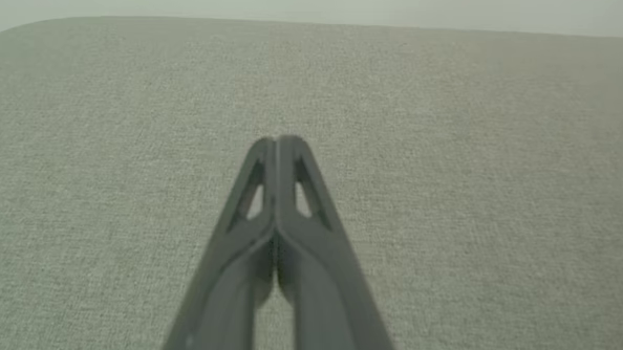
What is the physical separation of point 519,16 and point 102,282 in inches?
24.63

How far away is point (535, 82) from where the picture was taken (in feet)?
1.262

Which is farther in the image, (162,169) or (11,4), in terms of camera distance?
(11,4)

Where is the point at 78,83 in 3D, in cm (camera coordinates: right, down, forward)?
(-17.5, -6.9, 36.7)

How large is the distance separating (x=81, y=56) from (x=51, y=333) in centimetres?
27.0

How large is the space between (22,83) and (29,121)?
6.7cm

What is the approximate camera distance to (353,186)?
0.279 metres

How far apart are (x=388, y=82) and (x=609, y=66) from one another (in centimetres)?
19.7

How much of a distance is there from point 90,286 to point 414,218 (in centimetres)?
15.9

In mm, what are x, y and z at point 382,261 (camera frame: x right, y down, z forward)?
(33, 40, 244)

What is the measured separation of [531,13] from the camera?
66.6 centimetres

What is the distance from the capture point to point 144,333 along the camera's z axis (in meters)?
0.215

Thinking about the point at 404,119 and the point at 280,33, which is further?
the point at 280,33

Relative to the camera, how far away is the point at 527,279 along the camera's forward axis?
24.1cm

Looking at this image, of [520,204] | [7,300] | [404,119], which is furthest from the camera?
[404,119]

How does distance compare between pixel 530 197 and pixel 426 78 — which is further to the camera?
pixel 426 78

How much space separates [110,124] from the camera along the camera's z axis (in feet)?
1.052

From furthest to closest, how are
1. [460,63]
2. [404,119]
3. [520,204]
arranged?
1. [460,63]
2. [404,119]
3. [520,204]

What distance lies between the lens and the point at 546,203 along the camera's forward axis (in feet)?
0.904

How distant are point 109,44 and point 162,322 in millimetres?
293

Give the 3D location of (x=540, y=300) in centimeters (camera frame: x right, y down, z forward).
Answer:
(10.0, 5.4, 23.3)

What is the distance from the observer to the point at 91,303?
22.2 cm

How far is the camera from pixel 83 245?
0.801 ft
